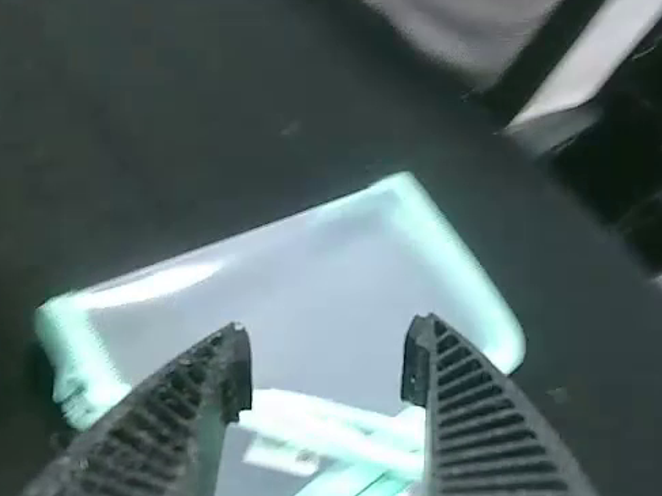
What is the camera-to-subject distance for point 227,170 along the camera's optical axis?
1.113ft

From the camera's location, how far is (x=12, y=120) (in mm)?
293

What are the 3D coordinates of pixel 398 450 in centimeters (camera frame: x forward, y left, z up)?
(26.4, -2.9, -8.6)

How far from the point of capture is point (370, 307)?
13.05 inches

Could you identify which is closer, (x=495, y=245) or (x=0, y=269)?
(x=0, y=269)

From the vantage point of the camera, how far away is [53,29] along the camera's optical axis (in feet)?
1.114

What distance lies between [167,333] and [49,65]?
0.165 metres

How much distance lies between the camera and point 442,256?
37.7 centimetres

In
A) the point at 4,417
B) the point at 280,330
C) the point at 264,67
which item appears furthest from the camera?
the point at 264,67

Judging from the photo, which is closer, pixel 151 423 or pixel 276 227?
pixel 151 423

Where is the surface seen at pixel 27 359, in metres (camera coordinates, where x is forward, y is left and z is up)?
(0.234, 0.118, -0.043)

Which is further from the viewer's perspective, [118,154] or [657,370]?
[657,370]

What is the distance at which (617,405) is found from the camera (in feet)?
1.233

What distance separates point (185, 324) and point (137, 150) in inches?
3.99

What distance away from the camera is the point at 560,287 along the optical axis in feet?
1.369

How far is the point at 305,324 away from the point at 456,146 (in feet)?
0.711

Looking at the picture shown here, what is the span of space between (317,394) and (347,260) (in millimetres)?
85

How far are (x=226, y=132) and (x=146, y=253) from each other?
10.3 cm

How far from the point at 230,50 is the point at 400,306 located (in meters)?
0.200

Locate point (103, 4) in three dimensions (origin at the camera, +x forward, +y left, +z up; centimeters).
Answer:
(37.1, 13.8, 14.7)

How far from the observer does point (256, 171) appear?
13.73 inches

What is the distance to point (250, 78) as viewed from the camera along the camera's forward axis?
39.5 centimetres

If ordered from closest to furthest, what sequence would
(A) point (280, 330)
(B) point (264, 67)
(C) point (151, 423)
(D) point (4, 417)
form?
(C) point (151, 423)
(D) point (4, 417)
(A) point (280, 330)
(B) point (264, 67)
